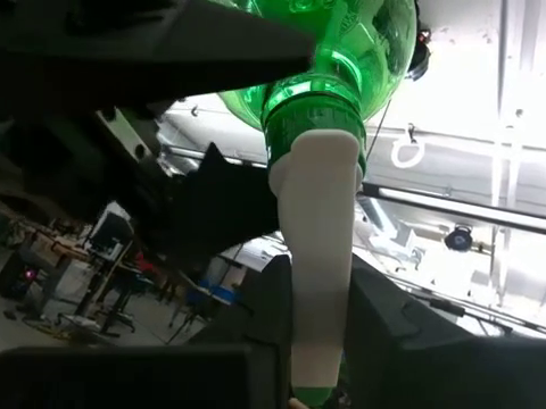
Depth estimate for the point at (412, 233), please.
(A) 4.8 m
(B) 8.9 m
(C) 2.6 m
(A) 4.8 m
Which is the more faraway one, the point at (425, 83) or the point at (48, 302)?
(A) the point at (48, 302)
(B) the point at (425, 83)
(A) the point at (48, 302)
Along the camera's viewing axis, how much farther is the point at (130, 291) than the point at (515, 21)?
(A) 1.1 m
(B) 1.8 m
(C) 2.8 m
(D) 4.4 m
(C) 2.8 m
Which of these is closer to the viewer: the point at (464, 55) or the point at (522, 164)?
(A) the point at (522, 164)
(B) the point at (464, 55)
(B) the point at (464, 55)
